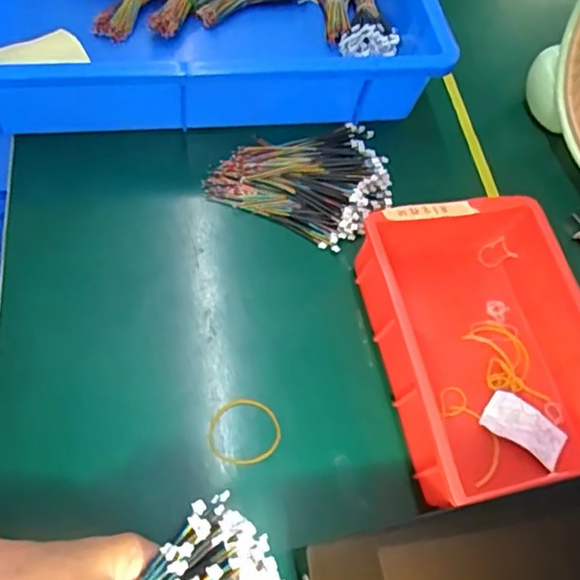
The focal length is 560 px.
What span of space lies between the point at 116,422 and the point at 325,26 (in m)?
0.43

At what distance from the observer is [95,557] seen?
10.67 inches

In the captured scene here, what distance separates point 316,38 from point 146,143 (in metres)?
0.21

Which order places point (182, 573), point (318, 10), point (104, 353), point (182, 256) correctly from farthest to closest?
point (318, 10), point (182, 256), point (104, 353), point (182, 573)

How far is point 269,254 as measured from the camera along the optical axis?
447 millimetres

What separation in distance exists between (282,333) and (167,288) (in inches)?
3.63

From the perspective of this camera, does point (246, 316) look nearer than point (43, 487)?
No

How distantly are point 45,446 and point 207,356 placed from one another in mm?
119

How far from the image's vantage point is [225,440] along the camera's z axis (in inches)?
14.62

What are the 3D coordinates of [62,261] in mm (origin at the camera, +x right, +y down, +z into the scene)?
(-173, -21, 414)

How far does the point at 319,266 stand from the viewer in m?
0.45

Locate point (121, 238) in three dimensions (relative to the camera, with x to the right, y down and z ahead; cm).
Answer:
(-13.3, -4.0, 43.1)

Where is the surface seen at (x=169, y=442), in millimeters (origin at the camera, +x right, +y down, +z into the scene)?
(-80, 99, 365)

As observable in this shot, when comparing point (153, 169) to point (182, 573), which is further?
point (153, 169)

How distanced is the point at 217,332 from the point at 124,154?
0.19 m

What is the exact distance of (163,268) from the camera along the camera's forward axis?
0.42m

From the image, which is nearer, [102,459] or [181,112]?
[102,459]

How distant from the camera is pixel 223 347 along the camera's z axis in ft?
1.32

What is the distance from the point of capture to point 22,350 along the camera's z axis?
37.6cm

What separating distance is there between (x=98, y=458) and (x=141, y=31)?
400mm

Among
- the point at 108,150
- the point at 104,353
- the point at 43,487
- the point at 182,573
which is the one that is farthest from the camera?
the point at 108,150

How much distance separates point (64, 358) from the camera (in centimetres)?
38.1

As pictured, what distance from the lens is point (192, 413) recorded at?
375mm
